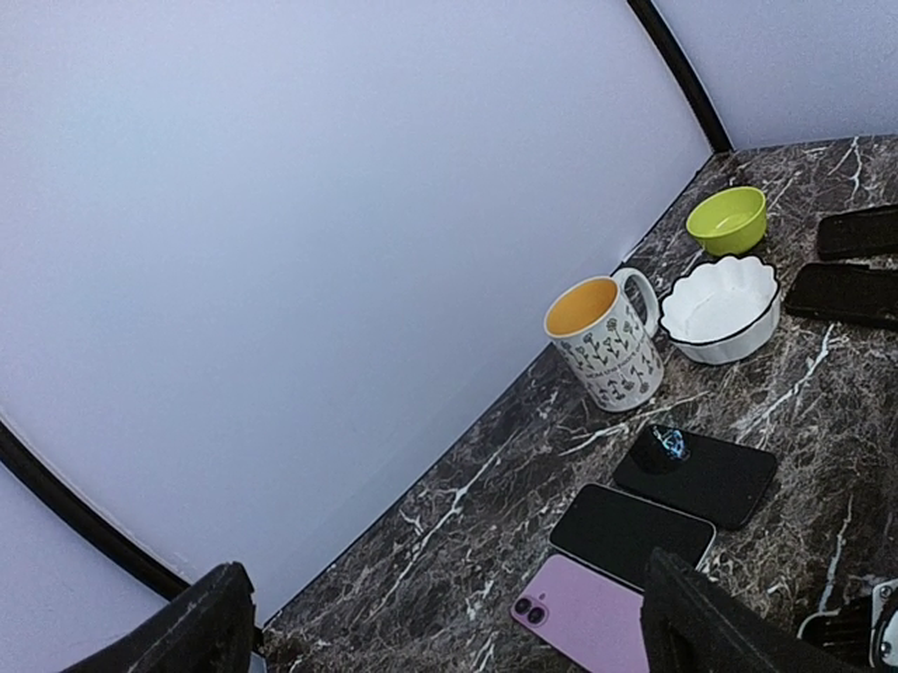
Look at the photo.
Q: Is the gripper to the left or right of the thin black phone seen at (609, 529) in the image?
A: left
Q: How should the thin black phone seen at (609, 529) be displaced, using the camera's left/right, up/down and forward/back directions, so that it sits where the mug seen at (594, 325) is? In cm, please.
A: left: 0.5 centimeters; up: 17.3 centimeters; forward: 4.8 centimeters
